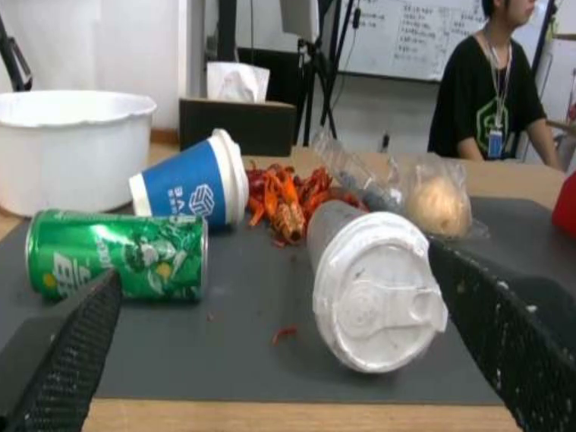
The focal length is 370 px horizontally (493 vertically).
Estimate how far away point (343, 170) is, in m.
0.50
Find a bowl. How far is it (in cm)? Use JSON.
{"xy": [58, 149], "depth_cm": 39.1}
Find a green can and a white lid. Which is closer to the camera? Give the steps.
Green can: at (157, 255), depth ≈ 29.3 cm
White lid: at (379, 308), depth ≈ 24.2 cm
Compare the depths: 24.2 < 29.3
Closer to the camera: white lid
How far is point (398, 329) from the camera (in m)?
0.24
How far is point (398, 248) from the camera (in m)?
0.24
